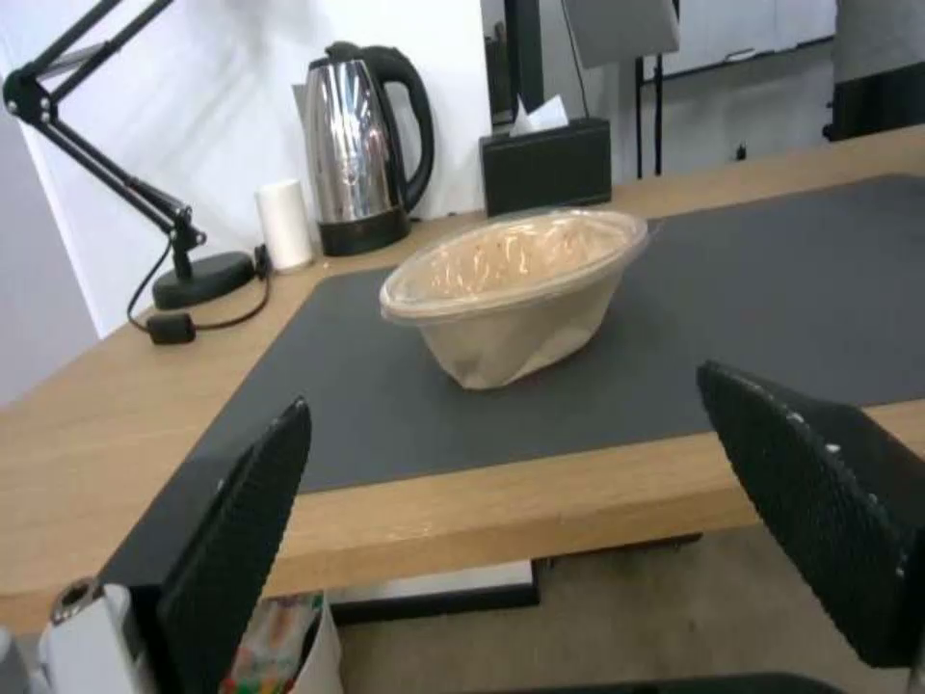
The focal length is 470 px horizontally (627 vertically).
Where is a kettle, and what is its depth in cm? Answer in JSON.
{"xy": [364, 196], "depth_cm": 71.2}
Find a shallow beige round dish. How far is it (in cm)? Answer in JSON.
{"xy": [502, 297], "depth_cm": 27.9}
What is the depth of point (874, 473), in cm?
7.2
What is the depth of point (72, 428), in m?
0.42
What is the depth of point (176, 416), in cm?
40.8
